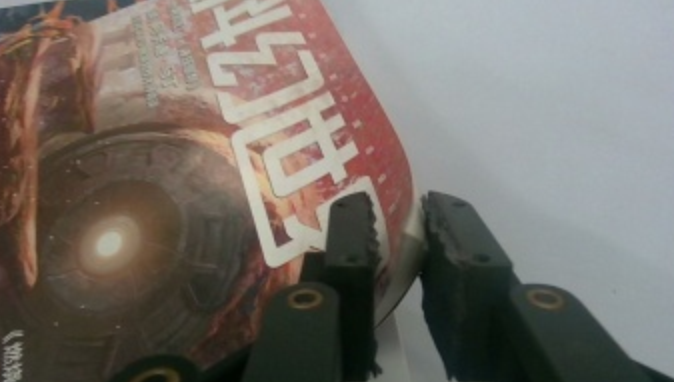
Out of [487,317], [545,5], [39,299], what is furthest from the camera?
[545,5]

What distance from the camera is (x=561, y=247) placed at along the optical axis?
15.3 centimetres

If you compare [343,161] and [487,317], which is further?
[343,161]

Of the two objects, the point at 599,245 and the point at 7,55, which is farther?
the point at 7,55

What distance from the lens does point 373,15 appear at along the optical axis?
226mm

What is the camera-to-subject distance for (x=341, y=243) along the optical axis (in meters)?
0.08

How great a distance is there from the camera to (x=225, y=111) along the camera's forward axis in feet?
0.57

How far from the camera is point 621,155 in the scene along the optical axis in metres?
0.17

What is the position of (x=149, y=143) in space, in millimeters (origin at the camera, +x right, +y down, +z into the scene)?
(-72, -18, 170)

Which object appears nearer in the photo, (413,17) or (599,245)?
(599,245)

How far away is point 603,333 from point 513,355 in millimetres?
14

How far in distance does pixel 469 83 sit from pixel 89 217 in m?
0.16

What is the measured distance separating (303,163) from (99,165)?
7.9 centimetres

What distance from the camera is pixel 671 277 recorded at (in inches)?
5.55

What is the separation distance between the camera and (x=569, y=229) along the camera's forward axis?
15.5 cm

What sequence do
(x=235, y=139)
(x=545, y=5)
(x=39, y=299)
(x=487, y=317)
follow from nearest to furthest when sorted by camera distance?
(x=487, y=317) < (x=39, y=299) < (x=235, y=139) < (x=545, y=5)

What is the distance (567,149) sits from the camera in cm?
17.0

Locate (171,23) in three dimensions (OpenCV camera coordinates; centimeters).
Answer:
(-7.6, -7.7, 20.5)

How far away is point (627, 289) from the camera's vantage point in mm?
142

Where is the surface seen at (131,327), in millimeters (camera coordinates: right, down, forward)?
(-58, 38, 124)

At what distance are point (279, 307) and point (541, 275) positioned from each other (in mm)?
115

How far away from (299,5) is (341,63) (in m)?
0.04
